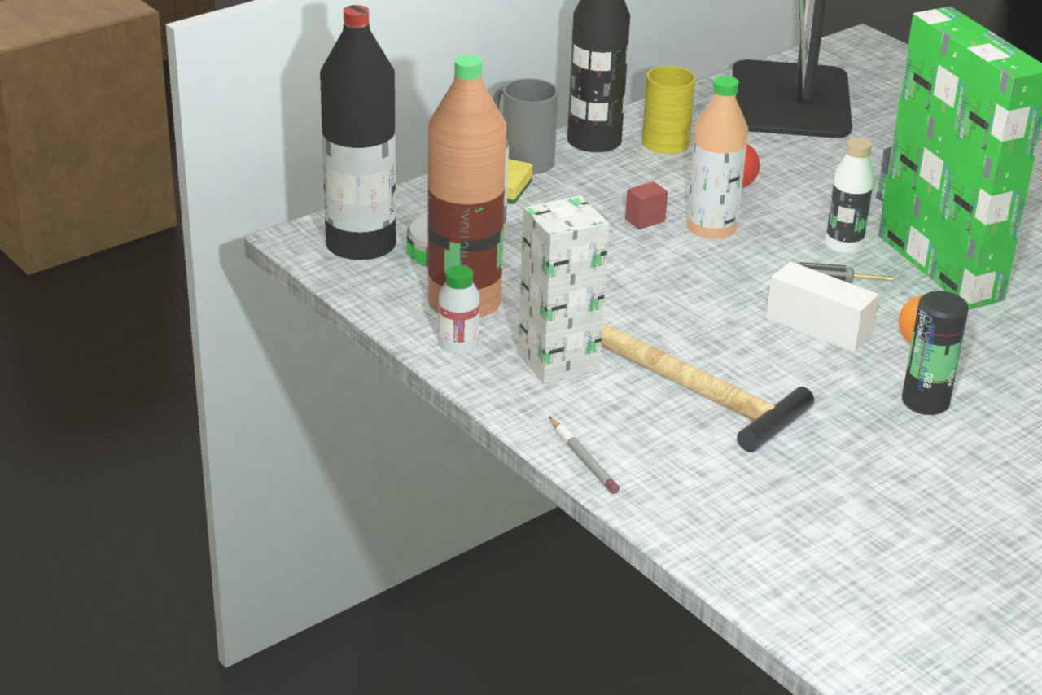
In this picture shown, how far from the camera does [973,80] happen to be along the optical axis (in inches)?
82.91

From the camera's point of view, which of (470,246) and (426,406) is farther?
(426,406)

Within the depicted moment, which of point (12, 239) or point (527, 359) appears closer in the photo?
point (527, 359)

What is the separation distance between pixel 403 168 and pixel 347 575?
27.76 inches

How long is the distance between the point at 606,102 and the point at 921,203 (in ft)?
1.52

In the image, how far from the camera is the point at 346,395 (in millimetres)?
2727

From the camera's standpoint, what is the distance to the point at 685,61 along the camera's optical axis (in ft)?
9.39

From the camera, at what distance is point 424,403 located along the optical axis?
9.330ft

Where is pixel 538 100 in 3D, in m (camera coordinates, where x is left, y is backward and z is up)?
(-0.023, -2.470, 0.331)

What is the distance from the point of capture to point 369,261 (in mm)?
2261

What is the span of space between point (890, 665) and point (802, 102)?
44.79 inches

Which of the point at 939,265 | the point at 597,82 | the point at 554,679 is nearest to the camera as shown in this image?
the point at 939,265

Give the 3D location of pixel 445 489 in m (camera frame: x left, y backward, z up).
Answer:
(0.122, -2.972, -0.229)

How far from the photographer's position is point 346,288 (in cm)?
220.9

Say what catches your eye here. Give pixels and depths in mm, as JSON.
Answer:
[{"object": "bottle", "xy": [458, 312], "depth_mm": 2069}, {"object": "box", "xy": [562, 288], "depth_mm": 1993}]

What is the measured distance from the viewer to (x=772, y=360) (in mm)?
2110

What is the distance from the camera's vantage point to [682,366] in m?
2.05

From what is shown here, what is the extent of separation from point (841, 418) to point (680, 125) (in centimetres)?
62.5
